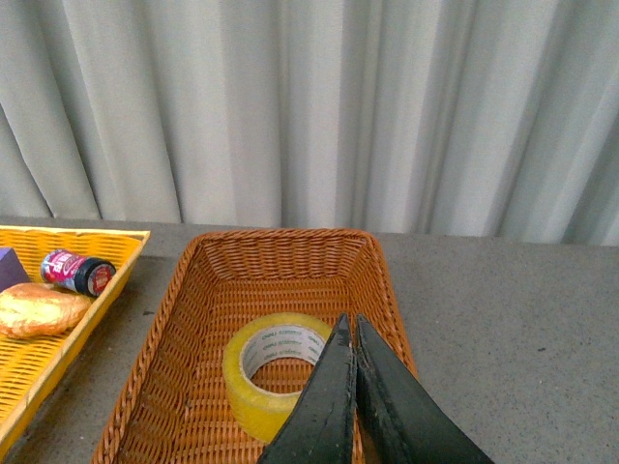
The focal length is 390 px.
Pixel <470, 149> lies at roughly 583mm from the camera.
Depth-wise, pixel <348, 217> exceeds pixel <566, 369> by 247mm.
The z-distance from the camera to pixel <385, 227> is 657mm.
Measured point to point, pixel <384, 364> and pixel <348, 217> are 580mm apart.
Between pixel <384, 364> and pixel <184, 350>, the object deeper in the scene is pixel <184, 350>.
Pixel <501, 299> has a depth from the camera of 499mm.
